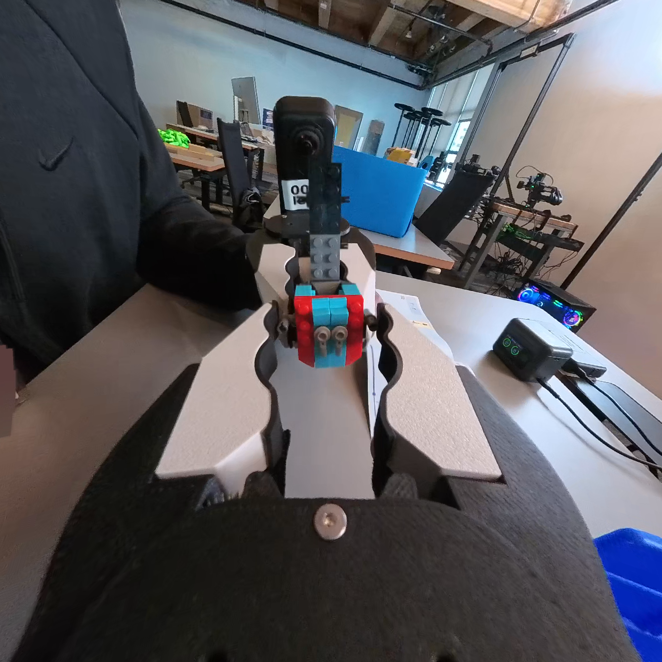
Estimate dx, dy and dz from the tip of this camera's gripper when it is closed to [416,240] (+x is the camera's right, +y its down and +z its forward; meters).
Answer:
(0.392, -0.398, 1.114)

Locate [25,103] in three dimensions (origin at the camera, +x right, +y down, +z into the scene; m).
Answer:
(-0.196, -0.146, 0.178)

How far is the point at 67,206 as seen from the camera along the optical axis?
220 millimetres

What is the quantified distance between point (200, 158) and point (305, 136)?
279.9 cm

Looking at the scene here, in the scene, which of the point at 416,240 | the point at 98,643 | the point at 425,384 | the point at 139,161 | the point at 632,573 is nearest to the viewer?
the point at 98,643

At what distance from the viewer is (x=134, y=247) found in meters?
0.31

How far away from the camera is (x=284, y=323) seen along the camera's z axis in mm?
135

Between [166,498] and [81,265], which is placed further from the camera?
[81,265]

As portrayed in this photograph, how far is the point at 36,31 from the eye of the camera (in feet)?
0.59

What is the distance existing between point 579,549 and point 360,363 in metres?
0.27

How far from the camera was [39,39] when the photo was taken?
181mm

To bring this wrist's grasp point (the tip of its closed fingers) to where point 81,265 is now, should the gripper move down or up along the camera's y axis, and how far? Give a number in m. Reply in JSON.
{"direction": "up", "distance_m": 0.044}

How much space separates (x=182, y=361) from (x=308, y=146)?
21.5 cm

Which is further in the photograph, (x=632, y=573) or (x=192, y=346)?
(x=192, y=346)

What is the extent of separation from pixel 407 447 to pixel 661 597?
0.15 metres

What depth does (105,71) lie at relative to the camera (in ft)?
0.76

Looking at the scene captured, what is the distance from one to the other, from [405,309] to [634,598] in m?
0.38

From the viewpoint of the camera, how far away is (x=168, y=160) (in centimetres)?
34.3

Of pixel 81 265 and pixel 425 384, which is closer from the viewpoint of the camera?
pixel 425 384

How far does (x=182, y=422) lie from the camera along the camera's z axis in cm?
7.2

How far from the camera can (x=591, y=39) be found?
2852mm

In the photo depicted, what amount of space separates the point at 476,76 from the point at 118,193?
22.589 feet

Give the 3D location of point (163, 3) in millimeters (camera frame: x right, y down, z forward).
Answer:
(-2742, -5358, 4541)

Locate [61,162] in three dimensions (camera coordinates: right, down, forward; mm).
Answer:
(-202, -126, 208)

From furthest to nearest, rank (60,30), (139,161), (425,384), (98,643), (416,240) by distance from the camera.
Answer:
(416,240)
(139,161)
(60,30)
(425,384)
(98,643)

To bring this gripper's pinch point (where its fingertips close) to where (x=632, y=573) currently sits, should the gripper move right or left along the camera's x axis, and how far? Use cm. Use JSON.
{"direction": "right", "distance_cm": 12.7}

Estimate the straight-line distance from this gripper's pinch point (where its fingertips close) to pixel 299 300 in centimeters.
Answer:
2.7
